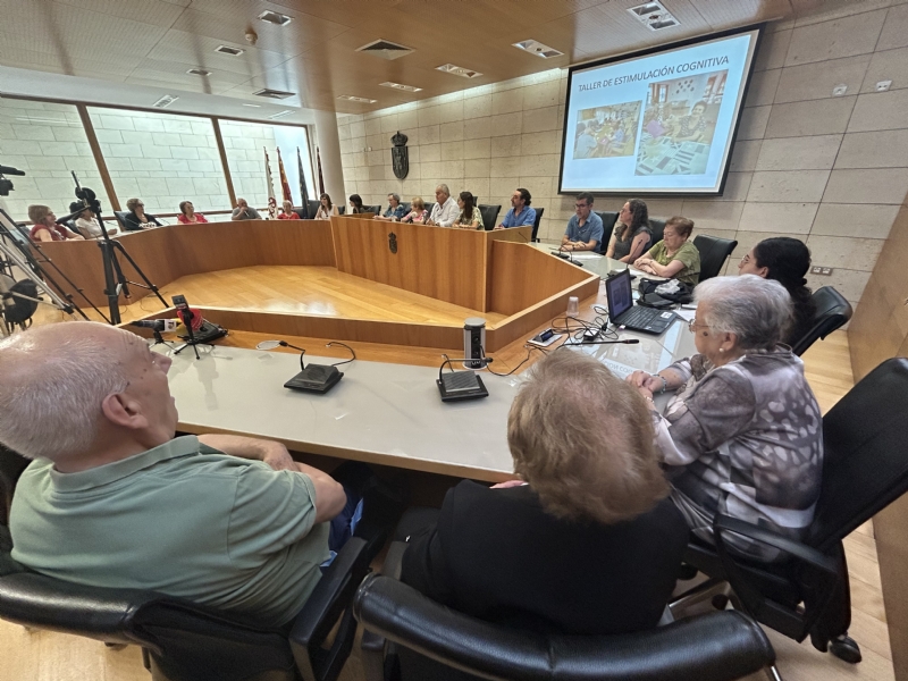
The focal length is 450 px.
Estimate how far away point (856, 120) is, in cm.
325.3
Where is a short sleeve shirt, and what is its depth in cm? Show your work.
Pixel: (177, 529)
Endpoints: (11, 511), (327, 545)
Apparent size = √((327 − 11)² + (545 − 511)²) = 318 px
True size ≈ 61.7 cm
Distance = focal length × true size / apparent size = 450 × 61.7 / 318 = 87.3 cm
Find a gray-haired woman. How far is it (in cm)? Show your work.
Pixel: (739, 415)
Endpoints: (728, 277), (750, 556)
Apparent size = √((750 − 728)² + (556 − 277)²) = 280 px
True size ≈ 73.8 cm
Distance = focal length × true size / apparent size = 450 × 73.8 / 280 = 118.6 cm
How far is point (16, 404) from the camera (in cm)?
83.3
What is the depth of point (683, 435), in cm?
118.5
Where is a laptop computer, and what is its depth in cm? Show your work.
Pixel: (632, 311)
Endpoints: (605, 284), (662, 331)
Apparent size = √((662 − 605)² + (331 − 284)²) = 74 px
True size ≈ 34.7 cm
Distance = focal length × true size / apparent size = 450 × 34.7 / 74 = 211.0 cm
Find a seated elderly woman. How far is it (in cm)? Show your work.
Pixel: (558, 514)
Endpoints: (429, 675), (640, 398)
Apparent size = √((640 − 429)² + (675 − 398)²) = 348 px
True size ≈ 61.0 cm
Distance = focal length × true size / apparent size = 450 × 61.0 / 348 = 78.9 cm
